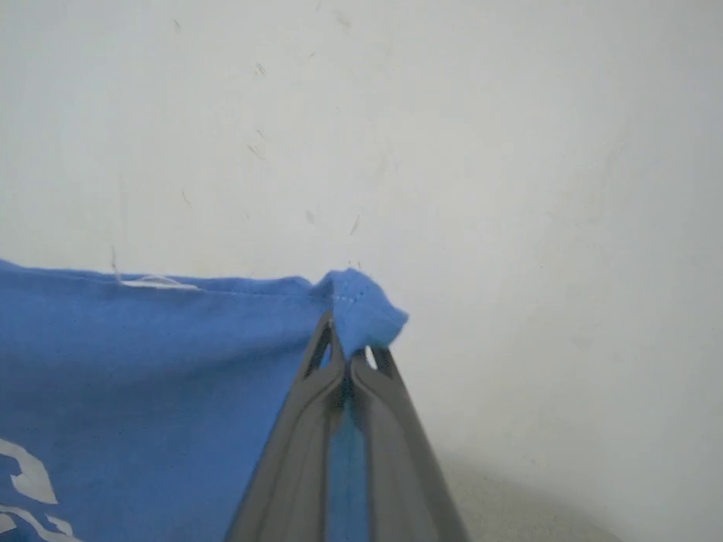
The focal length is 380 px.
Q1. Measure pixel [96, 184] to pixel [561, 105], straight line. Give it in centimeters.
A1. 64.5

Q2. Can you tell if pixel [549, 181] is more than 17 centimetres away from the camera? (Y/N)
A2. Y.

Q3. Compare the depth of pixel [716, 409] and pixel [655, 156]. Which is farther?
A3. pixel [716, 409]

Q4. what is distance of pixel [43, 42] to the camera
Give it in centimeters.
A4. 50.0

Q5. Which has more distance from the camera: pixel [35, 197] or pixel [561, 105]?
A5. pixel [35, 197]

